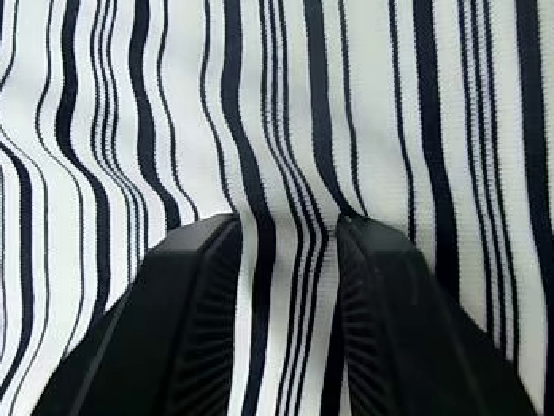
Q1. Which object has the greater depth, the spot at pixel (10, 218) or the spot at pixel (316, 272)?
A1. the spot at pixel (10, 218)

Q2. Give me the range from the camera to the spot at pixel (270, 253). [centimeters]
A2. 10.9 centimeters

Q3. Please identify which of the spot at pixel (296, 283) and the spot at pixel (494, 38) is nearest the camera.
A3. the spot at pixel (494, 38)

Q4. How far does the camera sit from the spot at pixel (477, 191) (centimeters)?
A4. 9.0 centimeters

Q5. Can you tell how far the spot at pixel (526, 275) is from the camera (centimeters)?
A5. 8.8 centimeters

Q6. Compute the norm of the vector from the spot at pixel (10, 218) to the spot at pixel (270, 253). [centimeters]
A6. 7.5 centimeters

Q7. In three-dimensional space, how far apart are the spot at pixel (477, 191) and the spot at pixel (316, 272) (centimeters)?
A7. 3.8 centimeters

